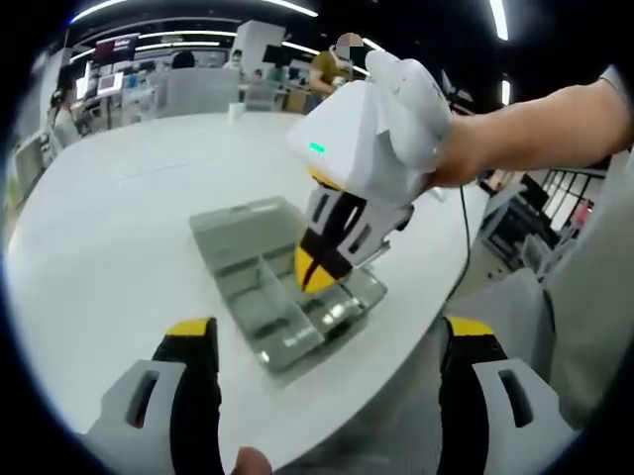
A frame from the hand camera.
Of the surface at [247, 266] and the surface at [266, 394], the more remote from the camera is the surface at [247, 266].
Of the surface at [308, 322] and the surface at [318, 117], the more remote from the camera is the surface at [308, 322].
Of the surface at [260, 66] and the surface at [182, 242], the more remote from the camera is the surface at [260, 66].
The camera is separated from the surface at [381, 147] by 8.5 centimetres.
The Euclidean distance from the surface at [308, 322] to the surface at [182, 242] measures 21.6 centimetres.
